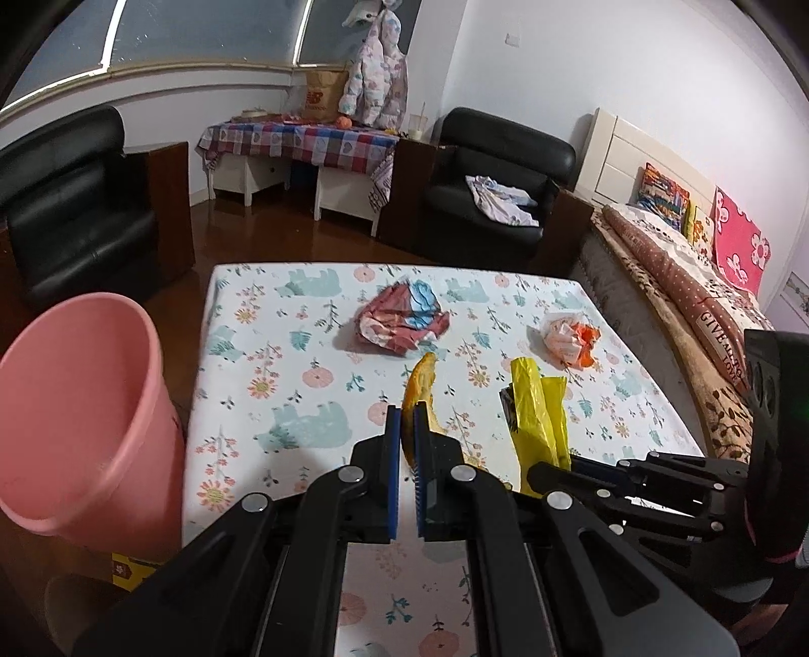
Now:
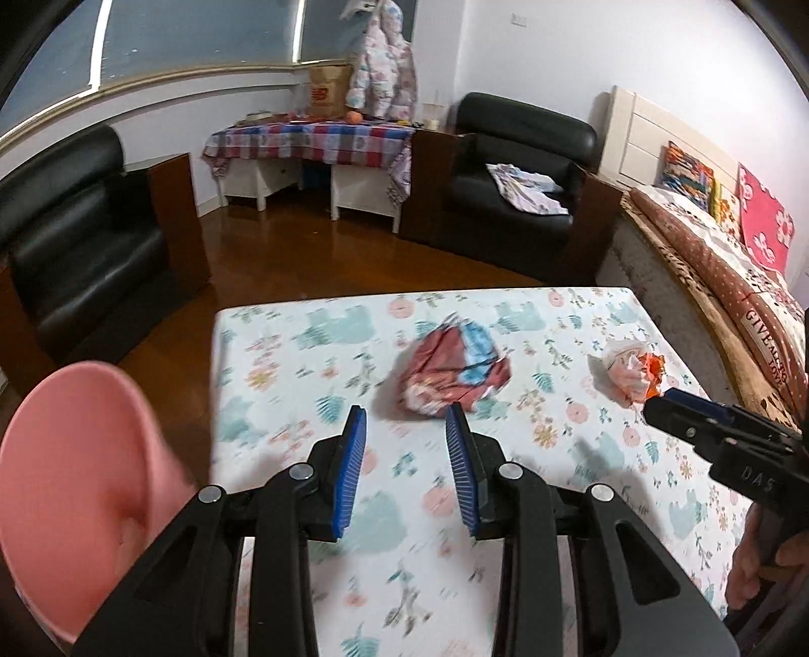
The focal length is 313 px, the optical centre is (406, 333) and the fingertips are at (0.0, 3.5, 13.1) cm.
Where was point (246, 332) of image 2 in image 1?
[237, 282]
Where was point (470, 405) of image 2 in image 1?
[413, 343]
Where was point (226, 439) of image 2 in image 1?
[213, 354]
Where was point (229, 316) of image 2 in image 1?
[224, 269]
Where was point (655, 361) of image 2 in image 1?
[588, 331]
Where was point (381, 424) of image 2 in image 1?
[340, 353]
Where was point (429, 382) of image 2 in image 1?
[379, 320]
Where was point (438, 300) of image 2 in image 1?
[395, 271]
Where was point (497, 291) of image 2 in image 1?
[448, 269]
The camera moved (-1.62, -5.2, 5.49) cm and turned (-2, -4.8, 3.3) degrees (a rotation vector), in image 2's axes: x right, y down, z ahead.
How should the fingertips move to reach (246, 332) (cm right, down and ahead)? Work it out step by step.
Same point in image 1: (237, 282)
Lens distortion: too large to triangulate
Estimated depth ≈ 23.9 cm
Right of the camera ≈ -13.4 cm
Down from the camera ≈ -0.1 cm
From the fingertips = (right, down, depth) - fingertips = (-13.4, -0.1, 23.9) - (0.0, 3.5, 13.1) = (-13.4, -3.6, 10.8) cm
Between the fingers? no
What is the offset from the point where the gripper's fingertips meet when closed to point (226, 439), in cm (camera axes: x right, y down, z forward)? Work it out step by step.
Same point in image 1: (213, 354)
Lens distortion: too large to triangulate
Estimated depth ≈ 17.0 cm
Right of the camera ≈ -11.7 cm
Down from the camera ≈ 6.9 cm
From the fingertips = (right, down, depth) - fingertips = (-11.7, 6.9, 17.0) - (0.0, 3.5, 13.1) = (-11.7, 3.4, 3.9) cm
Between the fingers? no
